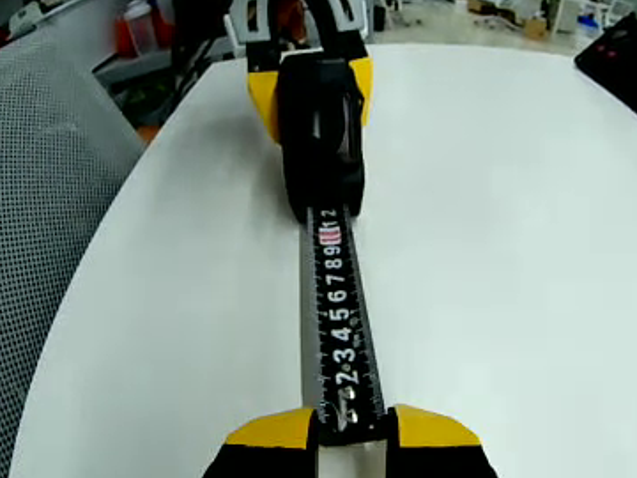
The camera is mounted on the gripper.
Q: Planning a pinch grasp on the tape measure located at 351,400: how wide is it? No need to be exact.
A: approx. 0.02 metres
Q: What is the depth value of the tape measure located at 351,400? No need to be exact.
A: approx. 0.12 metres
